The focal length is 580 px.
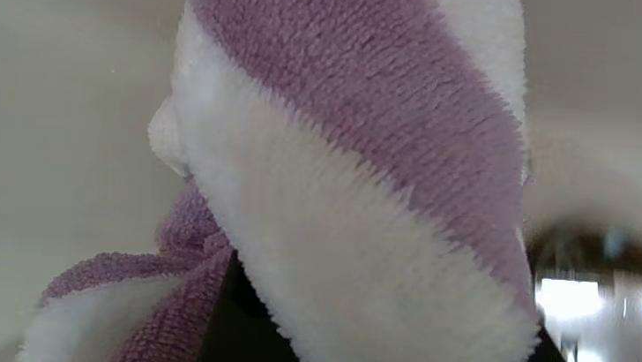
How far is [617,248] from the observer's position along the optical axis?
23.6cm

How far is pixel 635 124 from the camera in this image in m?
0.244

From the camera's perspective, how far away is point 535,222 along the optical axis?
0.758ft

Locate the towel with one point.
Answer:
[350,138]

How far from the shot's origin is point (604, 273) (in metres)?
0.234

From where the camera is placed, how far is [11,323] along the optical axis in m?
0.194

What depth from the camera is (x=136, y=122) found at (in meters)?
0.203

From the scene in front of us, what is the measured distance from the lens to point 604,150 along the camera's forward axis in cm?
24.3

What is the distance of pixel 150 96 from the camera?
20.3cm
